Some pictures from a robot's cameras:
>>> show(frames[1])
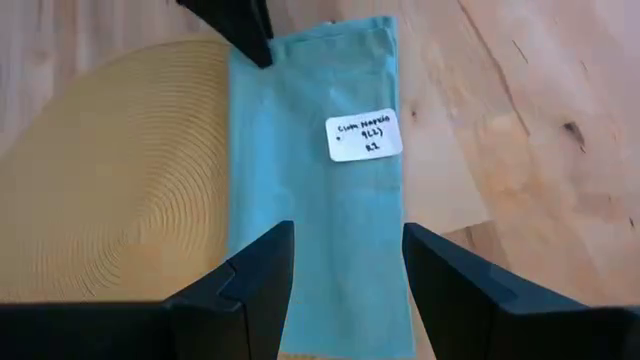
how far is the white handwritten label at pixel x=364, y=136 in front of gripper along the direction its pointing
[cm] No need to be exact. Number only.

14

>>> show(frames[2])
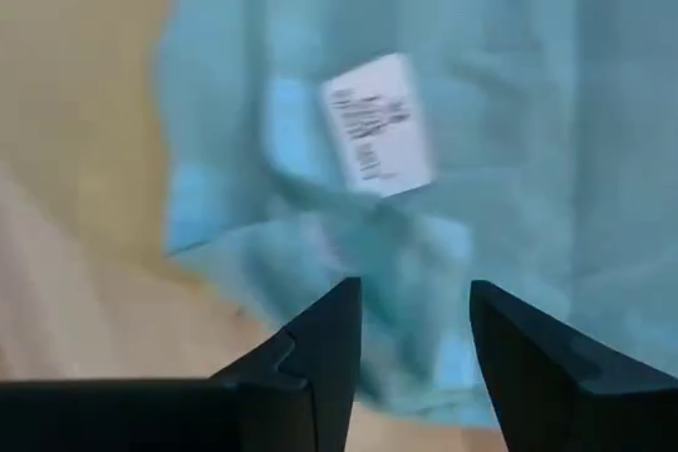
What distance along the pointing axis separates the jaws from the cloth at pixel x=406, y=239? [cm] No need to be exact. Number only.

5

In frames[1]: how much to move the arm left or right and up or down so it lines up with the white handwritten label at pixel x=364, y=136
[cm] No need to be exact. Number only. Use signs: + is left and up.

[-2, +0]

